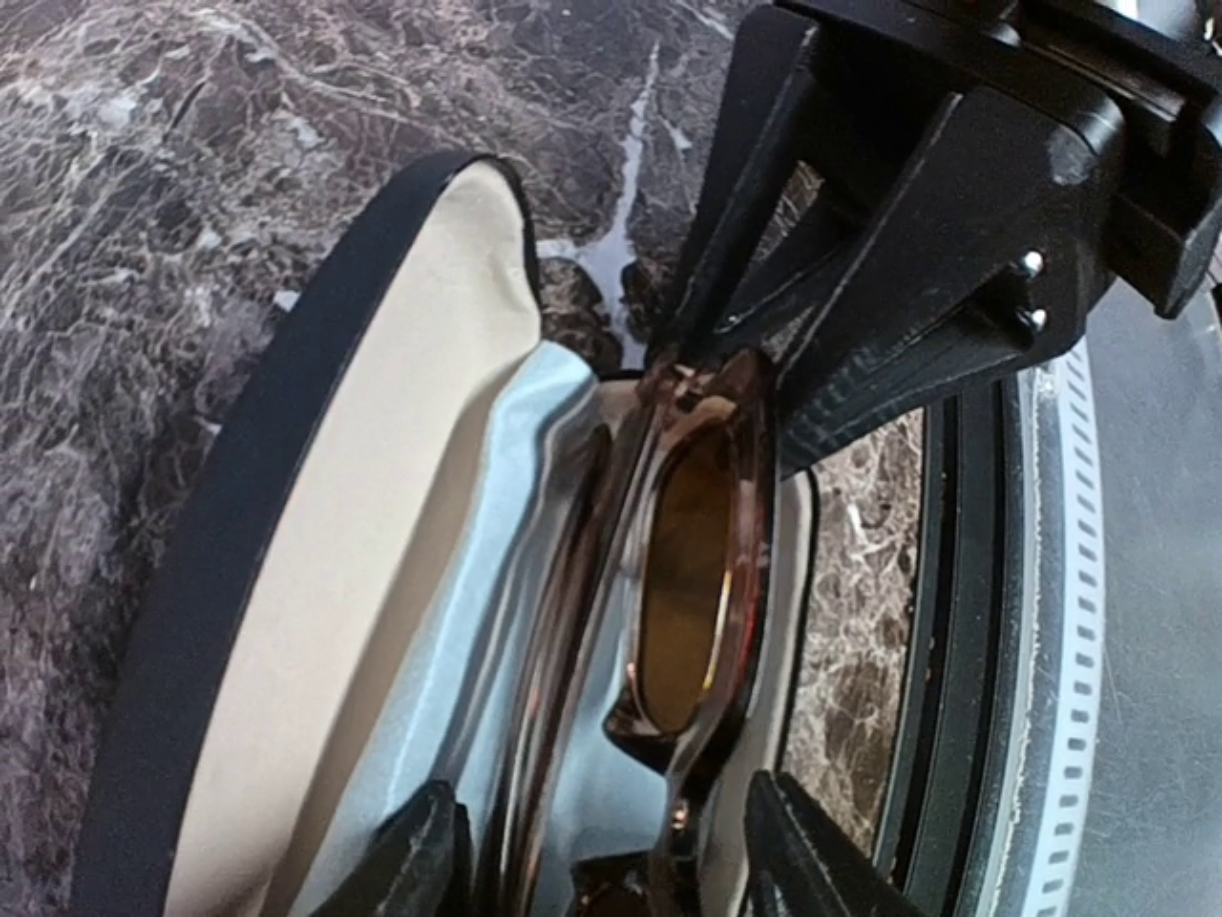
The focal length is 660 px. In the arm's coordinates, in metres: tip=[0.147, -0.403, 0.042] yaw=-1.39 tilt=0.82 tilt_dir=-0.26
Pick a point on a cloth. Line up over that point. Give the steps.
Cloth: pixel (478, 574)
Spot straight below the gripper: (610, 808)
Gap right in the image ≈ -0.021 m
Gap up in the image ≈ 0.036 m
Image right, in the arm's axes = (cos(yaw), sin(yaw)) = (cos(-1.39), sin(-1.39)) = (0.180, -0.984)
Image up, in the arm's axes = (-sin(yaw), cos(yaw)) = (0.984, 0.180)
Move = gap right × image right + gap up × image up = -0.021 × (0.180, -0.984) + 0.036 × (0.984, 0.180) = (0.032, 0.027) m
Goal = tip + move = (0.147, -0.403) + (0.032, 0.027) = (0.179, -0.376) m
Distance to move = √(0.032² + 0.027²) = 0.042 m
Lined up before the move (within 0.02 m)? 0.042 ≥ 0.02, so no
